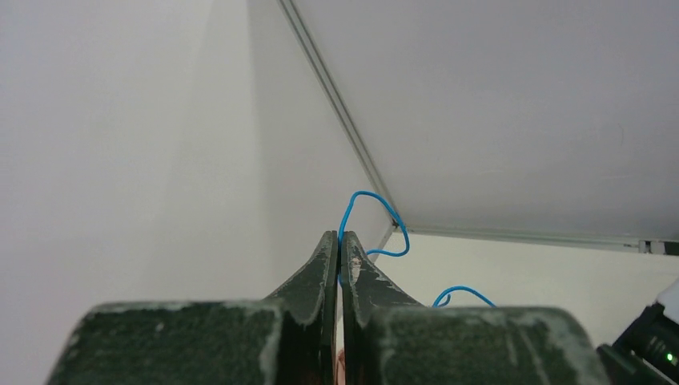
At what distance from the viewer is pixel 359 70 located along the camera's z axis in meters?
0.87

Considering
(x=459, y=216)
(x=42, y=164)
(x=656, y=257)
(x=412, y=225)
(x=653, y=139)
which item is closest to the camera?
(x=42, y=164)

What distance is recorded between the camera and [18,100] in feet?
1.59

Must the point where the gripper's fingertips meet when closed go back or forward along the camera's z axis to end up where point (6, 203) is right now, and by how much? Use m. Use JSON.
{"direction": "forward", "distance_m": 0.327}

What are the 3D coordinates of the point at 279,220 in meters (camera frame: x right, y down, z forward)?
(-0.156, 0.065, 0.829)

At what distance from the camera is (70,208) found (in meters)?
0.53

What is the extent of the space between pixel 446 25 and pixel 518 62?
0.524 ft

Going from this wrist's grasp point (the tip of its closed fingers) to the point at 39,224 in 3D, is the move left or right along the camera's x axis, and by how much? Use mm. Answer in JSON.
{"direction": "left", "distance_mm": 446}

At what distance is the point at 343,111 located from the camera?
0.97m

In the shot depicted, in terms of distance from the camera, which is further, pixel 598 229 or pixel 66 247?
pixel 598 229

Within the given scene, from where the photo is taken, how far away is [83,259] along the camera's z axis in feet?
1.78

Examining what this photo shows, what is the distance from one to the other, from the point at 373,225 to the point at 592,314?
1.967 feet

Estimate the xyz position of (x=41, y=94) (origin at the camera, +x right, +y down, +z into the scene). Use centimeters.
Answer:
(-44.7, -14.6, 50.4)

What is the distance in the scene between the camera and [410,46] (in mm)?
764

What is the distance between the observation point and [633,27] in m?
0.55

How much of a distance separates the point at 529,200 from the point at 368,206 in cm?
44.9

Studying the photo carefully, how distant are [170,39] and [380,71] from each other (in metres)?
0.46

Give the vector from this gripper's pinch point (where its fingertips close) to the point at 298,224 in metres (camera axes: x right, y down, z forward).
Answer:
(-0.115, 0.058, 0.723)

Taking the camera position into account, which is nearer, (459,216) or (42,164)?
(42,164)

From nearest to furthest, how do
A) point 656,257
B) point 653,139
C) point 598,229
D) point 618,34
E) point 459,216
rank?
point 618,34 < point 653,139 < point 656,257 < point 598,229 < point 459,216

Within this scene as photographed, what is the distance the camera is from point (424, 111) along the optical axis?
2.797 ft

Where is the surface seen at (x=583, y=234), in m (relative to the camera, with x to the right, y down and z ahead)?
(0.574, 0.098, 0.826)

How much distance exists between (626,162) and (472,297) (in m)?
0.42

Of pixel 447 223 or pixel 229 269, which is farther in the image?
pixel 447 223

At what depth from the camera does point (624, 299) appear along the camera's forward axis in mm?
652

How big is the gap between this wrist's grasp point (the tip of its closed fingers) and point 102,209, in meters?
0.57

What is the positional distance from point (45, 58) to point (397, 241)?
2.971 ft
